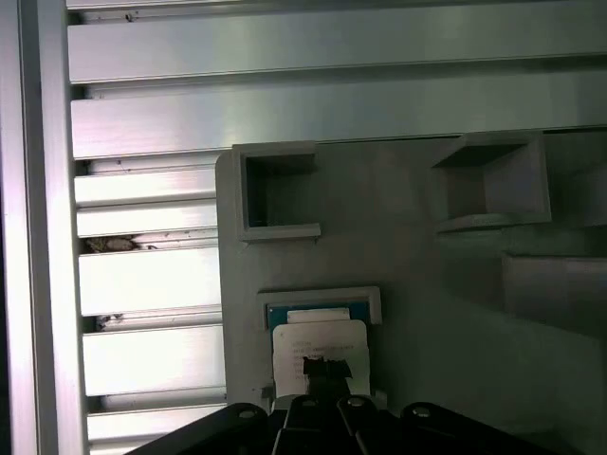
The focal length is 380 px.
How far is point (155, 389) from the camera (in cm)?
18.6
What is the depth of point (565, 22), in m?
0.20
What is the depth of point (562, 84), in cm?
19.8
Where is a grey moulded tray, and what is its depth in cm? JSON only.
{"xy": [491, 171], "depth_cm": 18.0}
